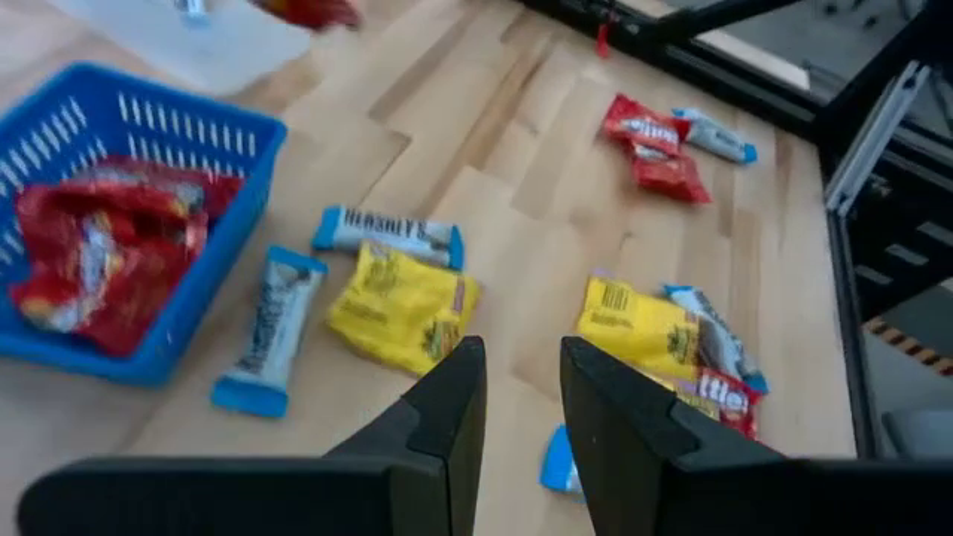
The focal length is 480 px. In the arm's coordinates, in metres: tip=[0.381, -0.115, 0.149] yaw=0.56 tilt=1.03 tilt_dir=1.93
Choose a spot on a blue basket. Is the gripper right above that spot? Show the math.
Blue basket: at (97, 113)
Spot straight below the gripper: (402, 499)
Offset right in the picture ≈ -0.190 m
Offset up in the picture ≈ 0.173 m
Picture right, in the arm's axes = (cos(yaw), sin(yaw)) = (cos(0.56), sin(0.56)) = (0.847, 0.531)
Picture up, in the arm's axes = (-sin(yaw), cos(yaw)) = (-0.531, 0.847)
Move = offset right * picture right + offset up * picture up = -0.190 * (0.847, 0.531) + 0.173 * (-0.531, 0.847) = (-0.253, 0.046) m
Goal = tip + move = (0.381, -0.115) + (-0.253, 0.046) = (0.128, -0.069) m
Length of the move = sqrt((-0.253)^2 + 0.046^2) = 0.257 m
Lined up (within 0.02 m)? 0.257 >= 0.02, so no
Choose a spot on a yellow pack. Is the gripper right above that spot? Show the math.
Yellow pack: at (402, 310)
Spot straight below the gripper: (402, 499)
Offset right in the picture ≈ -0.013 m
Offset up in the picture ≈ 0.091 m
Picture right, in the arm's axes = (cos(yaw), sin(yaw)) = (cos(0.56), sin(0.56)) = (0.847, 0.531)
Picture up, in the arm's axes = (-sin(yaw), cos(yaw)) = (-0.531, 0.847)
Move = offset right * picture right + offset up * picture up = -0.013 * (0.847, 0.531) + 0.091 * (-0.531, 0.847) = (-0.059, 0.070) m
Goal = tip + move = (0.381, -0.115) + (-0.059, 0.070) = (0.322, -0.045) m
Length of the move = sqrt((-0.059)^2 + 0.070^2) = 0.092 m
Lined up (within 0.02 m)? 0.092 >= 0.02, so no
